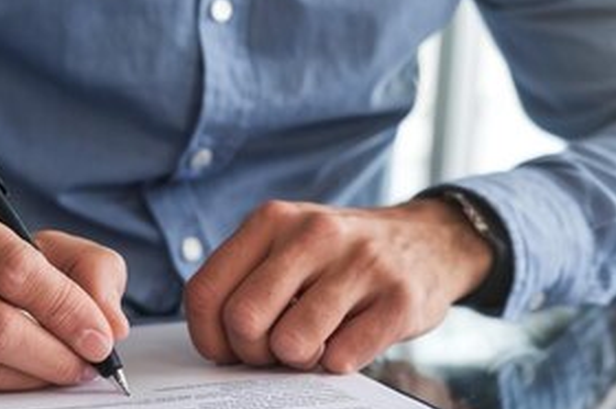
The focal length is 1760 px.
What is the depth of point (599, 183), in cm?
77.5
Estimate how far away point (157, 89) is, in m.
0.838
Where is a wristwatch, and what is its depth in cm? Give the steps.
Location: (491, 236)
Endpoints: (460, 188), (502, 311)
Size in the image = sqrt((502 - 460)^2 + (311 - 188)^2) = 130 px
Physical size ≈ 5.5 cm
Depth = focal length * physical size / size in the image = 1760 * 5.5 / 130 = 74.5 cm
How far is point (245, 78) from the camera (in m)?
0.843
